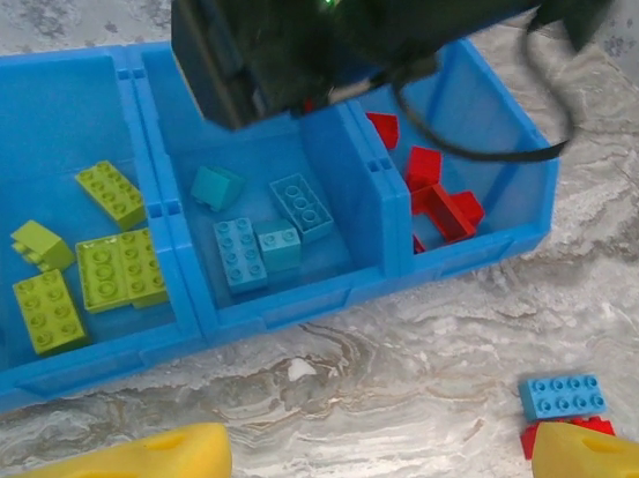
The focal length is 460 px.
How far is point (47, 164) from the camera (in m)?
0.40
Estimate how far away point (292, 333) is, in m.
0.38
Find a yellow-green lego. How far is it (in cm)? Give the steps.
Location: (113, 193)
Edge pixels: (91, 167), (140, 222)
Size in the image = √((140 − 91)² + (222 − 167)²) = 74 px
Physical size ≈ 6.7 cm
Distance = focal length × physical size / size in the image = 460 × 6.7 / 74 = 41.6 cm
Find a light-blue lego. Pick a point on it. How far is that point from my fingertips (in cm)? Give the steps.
Where the fingertips would meet: pixel (381, 448), depth ≈ 9.3 cm
Light-blue lego: pixel (566, 395), depth ≈ 37.0 cm
Forward = object depth − fingertip depth = 37.0 − 9.3 = 27.7 cm
Right of the fingertips ≈ 15.6 cm
Down from the fingertips ≈ 6.1 cm
Straight-line distance = √(forward² + right² + down²) = √(27.7² + 15.6² + 6.1²) = 32.4 cm
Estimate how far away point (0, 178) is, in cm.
38.9
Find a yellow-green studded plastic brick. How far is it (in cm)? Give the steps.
Location: (42, 248)
Edge pixels: (30, 262), (55, 234)
Size in the image = √((55 − 30)² + (262 − 234)²) = 38 px
Physical size ≈ 2.8 cm
Distance = focal length × physical size / size in the image = 460 × 2.8 / 38 = 33.9 cm
